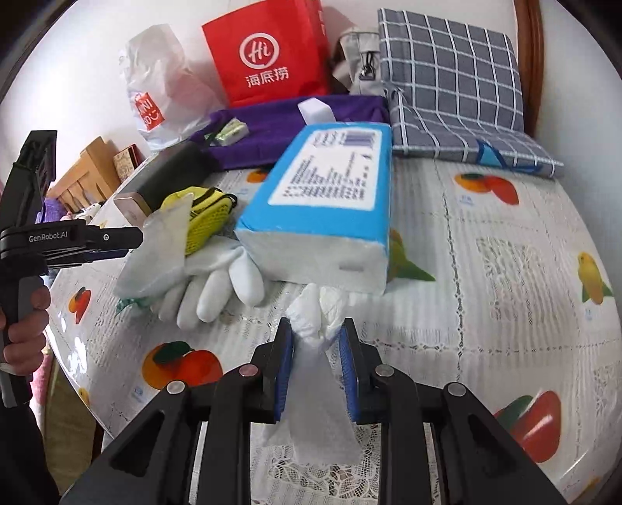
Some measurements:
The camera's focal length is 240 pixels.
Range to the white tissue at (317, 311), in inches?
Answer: 5 inches.
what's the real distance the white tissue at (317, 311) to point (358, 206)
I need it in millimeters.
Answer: 60 millimeters.
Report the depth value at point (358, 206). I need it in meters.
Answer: 0.13 meters.
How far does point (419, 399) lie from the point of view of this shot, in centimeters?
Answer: 6 centimeters.
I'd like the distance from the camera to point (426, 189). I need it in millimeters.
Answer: 214 millimeters.
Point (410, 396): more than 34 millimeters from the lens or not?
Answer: Yes.
